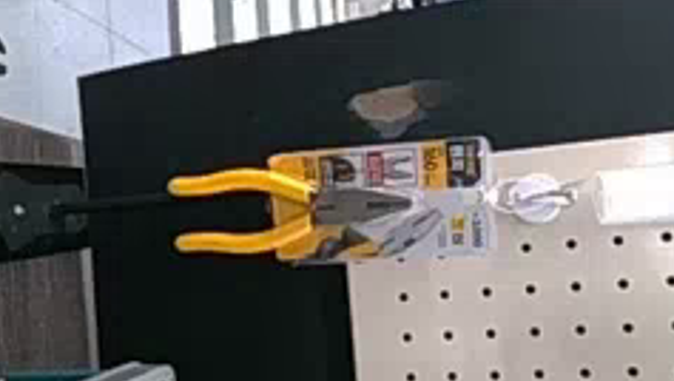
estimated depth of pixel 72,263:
0.550 meters.
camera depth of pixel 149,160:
0.573 meters.
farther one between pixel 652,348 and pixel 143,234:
Pixel 143,234.
